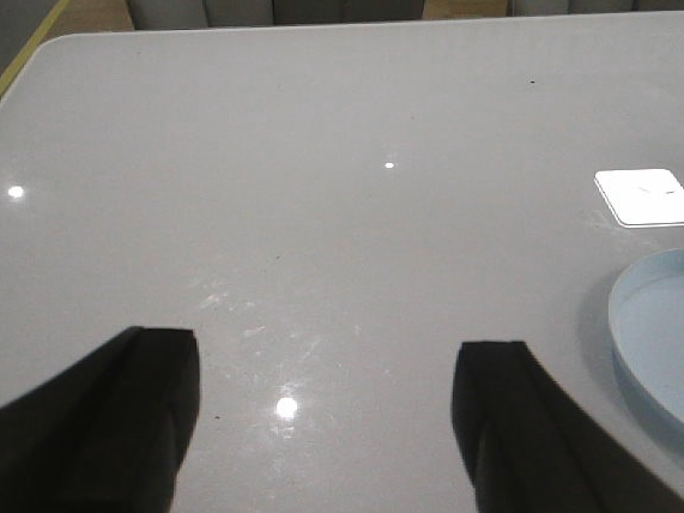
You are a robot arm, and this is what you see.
far object the spot at (592, 366) vs the spot at (437, 48):
the spot at (437, 48)
the spot at (660, 287) distance from the spot at (192, 79):
565 mm
distance the spot at (514, 46) to the spot at (592, 366):
495 mm
